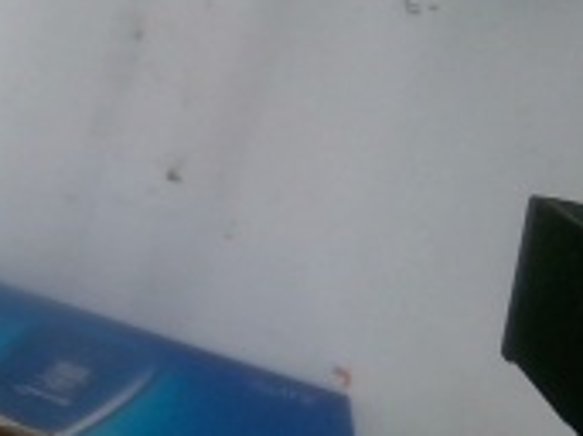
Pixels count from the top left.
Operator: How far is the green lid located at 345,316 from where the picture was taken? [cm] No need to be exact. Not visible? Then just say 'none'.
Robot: none
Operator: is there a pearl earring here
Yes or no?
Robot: no
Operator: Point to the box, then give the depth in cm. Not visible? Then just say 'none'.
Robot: 158,403, 30 cm
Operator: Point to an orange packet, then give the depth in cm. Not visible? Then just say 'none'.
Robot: none
